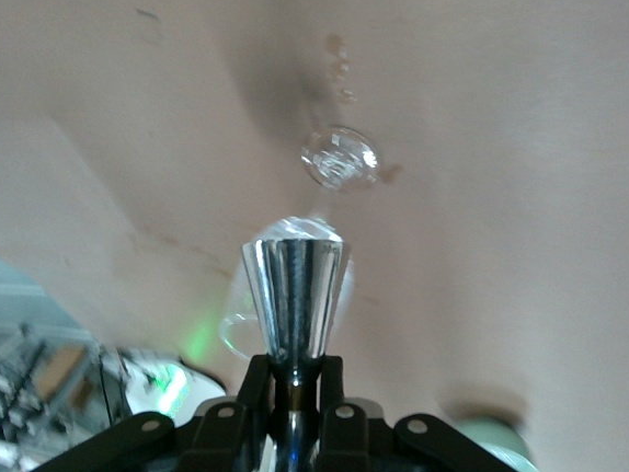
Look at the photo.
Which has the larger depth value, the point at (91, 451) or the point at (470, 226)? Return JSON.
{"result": "point at (470, 226)"}
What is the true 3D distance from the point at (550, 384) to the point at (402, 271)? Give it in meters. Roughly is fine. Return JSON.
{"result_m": 0.28}
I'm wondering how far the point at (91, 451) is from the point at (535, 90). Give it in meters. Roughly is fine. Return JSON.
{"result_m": 0.33}
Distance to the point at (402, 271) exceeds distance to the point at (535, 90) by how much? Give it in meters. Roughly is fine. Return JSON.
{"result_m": 0.17}
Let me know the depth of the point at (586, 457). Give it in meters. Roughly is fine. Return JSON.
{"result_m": 0.67}
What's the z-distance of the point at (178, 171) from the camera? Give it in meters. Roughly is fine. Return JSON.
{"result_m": 0.45}
